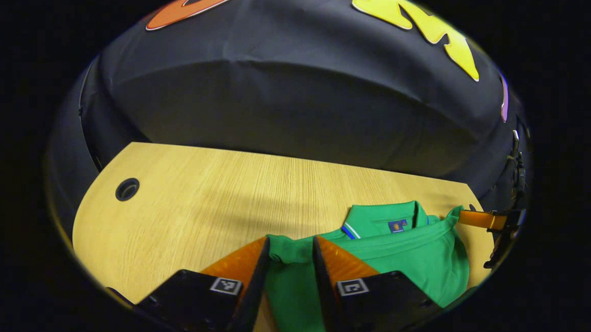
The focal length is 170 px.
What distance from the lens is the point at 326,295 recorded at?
0.201 feet

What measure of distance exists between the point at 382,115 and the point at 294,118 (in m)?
0.143

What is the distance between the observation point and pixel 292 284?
0.115 m

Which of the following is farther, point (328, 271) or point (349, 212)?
point (349, 212)

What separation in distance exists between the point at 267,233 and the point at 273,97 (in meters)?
0.207

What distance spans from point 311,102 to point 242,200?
18.3 cm

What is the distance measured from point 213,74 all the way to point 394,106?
28.6 centimetres

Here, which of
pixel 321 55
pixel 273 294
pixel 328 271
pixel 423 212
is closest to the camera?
pixel 328 271

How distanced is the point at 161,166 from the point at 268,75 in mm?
246

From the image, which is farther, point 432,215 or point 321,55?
point 432,215

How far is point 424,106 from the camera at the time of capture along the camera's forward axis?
19.9 cm

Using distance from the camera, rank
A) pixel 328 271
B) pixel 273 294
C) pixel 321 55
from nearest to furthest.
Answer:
pixel 328 271 < pixel 273 294 < pixel 321 55

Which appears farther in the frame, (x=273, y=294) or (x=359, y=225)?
(x=359, y=225)

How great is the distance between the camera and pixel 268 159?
279 mm

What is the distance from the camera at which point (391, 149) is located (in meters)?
0.275

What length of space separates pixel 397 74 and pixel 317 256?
283 millimetres

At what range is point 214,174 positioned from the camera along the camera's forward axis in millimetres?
228

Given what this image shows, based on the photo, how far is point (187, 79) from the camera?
7.19 inches

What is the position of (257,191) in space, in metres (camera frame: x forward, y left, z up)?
(0.216, 0.053, -0.040)

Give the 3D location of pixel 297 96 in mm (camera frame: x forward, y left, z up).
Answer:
(217, -2, 114)

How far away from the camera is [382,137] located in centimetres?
25.6

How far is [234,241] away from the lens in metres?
0.152

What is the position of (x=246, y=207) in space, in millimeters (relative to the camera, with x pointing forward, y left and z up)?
(192, 62, -59)
